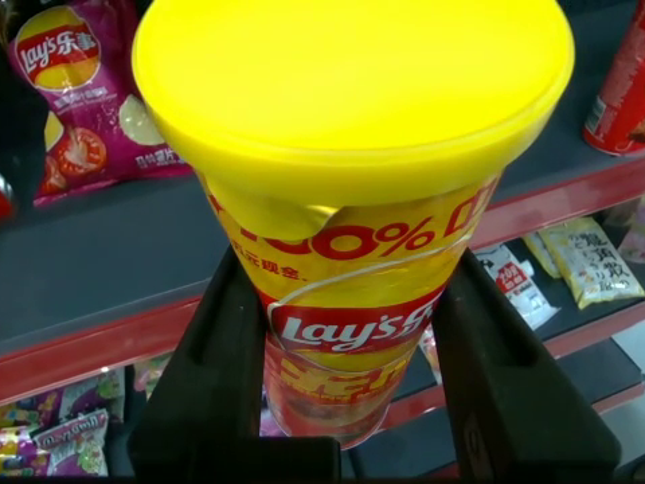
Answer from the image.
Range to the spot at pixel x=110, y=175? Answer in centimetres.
42.0 centimetres
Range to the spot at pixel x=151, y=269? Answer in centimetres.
35.2 centimetres
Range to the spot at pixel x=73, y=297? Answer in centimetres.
33.7 centimetres
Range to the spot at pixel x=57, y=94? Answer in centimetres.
37.9 centimetres
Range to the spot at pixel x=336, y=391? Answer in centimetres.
11.2 centimetres
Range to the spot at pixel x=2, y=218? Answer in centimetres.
41.6 centimetres
